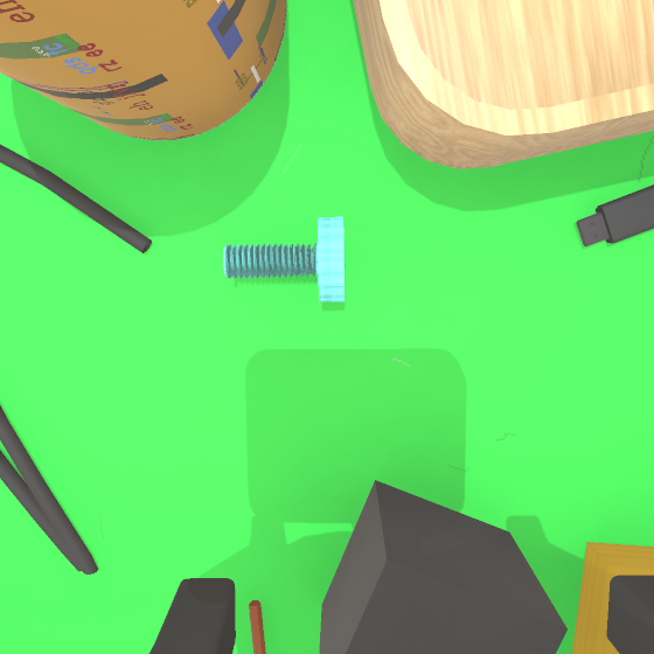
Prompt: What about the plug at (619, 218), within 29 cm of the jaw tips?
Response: Yes.

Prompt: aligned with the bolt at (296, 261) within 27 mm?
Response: No.

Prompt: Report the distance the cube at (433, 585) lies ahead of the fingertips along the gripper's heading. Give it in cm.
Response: Approximately 3.2 cm.

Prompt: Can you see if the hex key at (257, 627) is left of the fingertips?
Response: Yes.

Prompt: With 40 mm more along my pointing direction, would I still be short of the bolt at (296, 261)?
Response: Yes.

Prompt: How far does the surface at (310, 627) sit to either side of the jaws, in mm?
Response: Left 21 mm.

